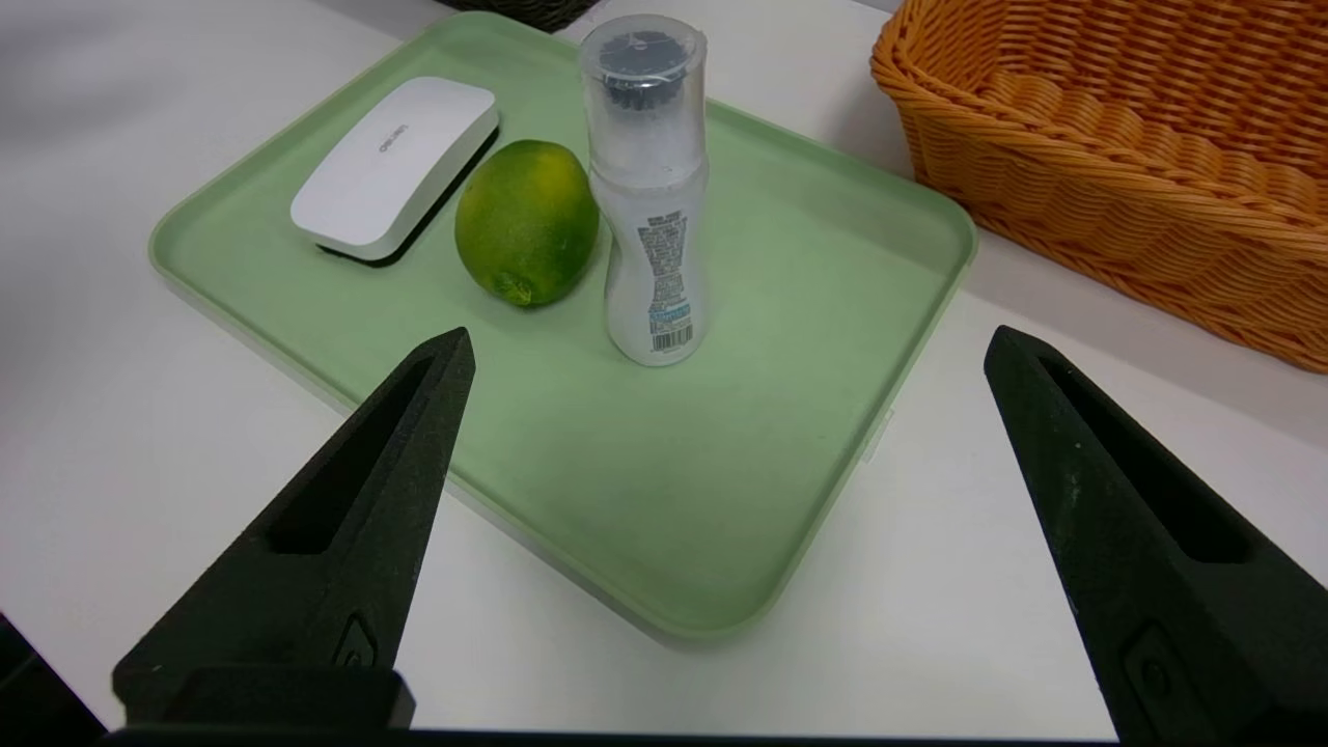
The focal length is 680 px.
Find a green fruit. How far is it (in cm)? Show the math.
Location: (527, 214)
Opposite edges: (493, 293), (566, 148)
Apparent size = sqrt((566 - 493)^2 + (293 - 148)^2) = 162 px
Physical size: about 7.7 cm
Depth = focal length * physical size / apparent size = 680 * 7.7 / 162 = 32.3 cm
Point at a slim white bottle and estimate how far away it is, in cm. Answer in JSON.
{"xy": [643, 53], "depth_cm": 19.9}
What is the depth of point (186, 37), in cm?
48.1
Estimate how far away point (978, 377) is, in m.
0.32
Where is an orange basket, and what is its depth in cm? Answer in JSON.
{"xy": [1113, 117], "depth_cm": 38.9}
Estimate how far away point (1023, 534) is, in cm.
27.5
